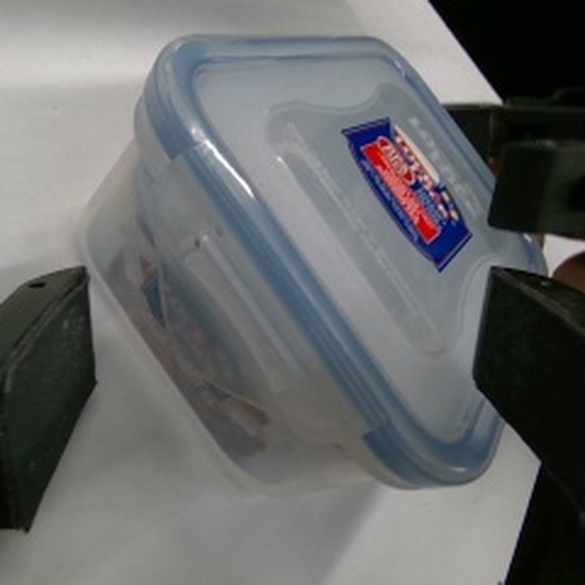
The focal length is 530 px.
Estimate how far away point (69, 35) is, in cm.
15.5
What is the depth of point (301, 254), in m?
0.084
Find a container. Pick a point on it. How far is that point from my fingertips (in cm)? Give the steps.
Where the fingertips would meet: at (276, 327), depth: about 11.4 cm
Container: at (301, 244), depth: about 8.6 cm
Ahead = object depth - fingertip depth = 8.6 - 11.4 = -2.8 cm
Right of the fingertips: about 0.2 cm
Down from the fingertips: about -1.5 cm
Total distance = sqrt(ahead^2 + right^2 + down^2) = sqrt((-2.8)^2 + 0.2^2 + (-1.5)^2) = 3.2 cm
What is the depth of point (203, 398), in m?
0.116
